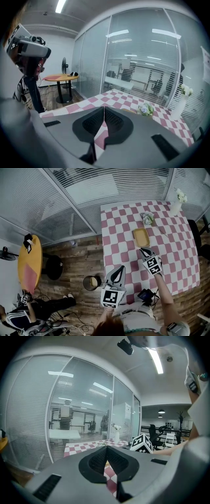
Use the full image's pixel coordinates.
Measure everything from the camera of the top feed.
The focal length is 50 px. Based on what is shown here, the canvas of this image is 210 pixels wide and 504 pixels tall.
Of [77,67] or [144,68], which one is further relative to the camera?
[77,67]

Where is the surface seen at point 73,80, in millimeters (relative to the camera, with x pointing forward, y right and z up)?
(2137, -1529, 70)

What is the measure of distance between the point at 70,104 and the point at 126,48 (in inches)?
70.63

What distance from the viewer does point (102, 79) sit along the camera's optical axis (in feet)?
3.04

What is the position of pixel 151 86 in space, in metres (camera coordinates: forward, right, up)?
(0.460, 0.545, -0.049)

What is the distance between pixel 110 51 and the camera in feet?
2.46

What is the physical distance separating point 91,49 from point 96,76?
2.303 feet

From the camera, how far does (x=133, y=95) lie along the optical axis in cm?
59.8

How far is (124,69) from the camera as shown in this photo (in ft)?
2.15

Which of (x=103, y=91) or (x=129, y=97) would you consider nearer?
(x=129, y=97)

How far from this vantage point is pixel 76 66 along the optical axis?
67.84 inches

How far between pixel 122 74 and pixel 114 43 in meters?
0.53

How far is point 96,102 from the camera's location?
389mm

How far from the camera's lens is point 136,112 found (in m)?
0.31

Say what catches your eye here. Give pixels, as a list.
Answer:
- container [130, 110]

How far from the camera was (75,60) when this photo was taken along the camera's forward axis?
1774mm

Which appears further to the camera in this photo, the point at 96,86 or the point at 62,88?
the point at 62,88

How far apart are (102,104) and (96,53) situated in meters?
1.01
